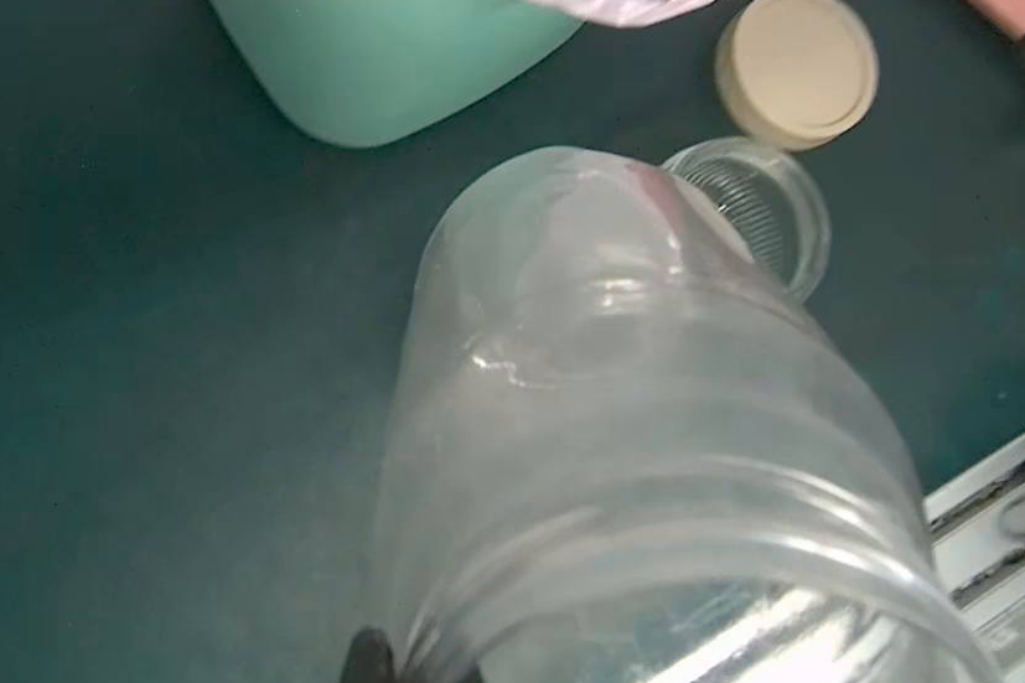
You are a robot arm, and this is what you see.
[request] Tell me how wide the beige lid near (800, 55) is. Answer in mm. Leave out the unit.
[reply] 85
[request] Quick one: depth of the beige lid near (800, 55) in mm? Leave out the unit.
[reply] 433
